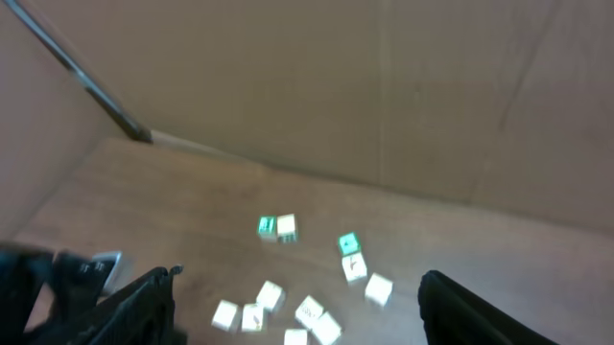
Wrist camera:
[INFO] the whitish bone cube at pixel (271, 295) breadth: 36mm
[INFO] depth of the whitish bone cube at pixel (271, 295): 457mm
